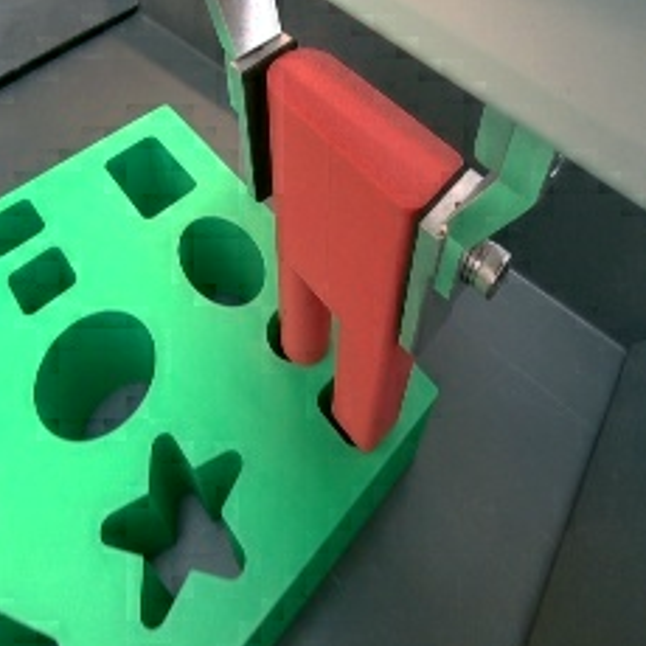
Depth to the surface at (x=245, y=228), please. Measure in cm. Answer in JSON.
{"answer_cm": 24.3}

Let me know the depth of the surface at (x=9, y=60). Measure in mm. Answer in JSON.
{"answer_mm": 381}

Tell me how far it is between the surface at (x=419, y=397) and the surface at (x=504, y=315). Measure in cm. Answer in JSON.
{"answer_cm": 11.8}

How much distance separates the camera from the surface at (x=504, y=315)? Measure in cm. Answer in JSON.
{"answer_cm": 28.5}

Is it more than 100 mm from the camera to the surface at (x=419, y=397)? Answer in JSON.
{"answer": true}

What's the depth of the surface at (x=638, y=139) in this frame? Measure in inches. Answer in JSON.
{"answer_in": 2.4}

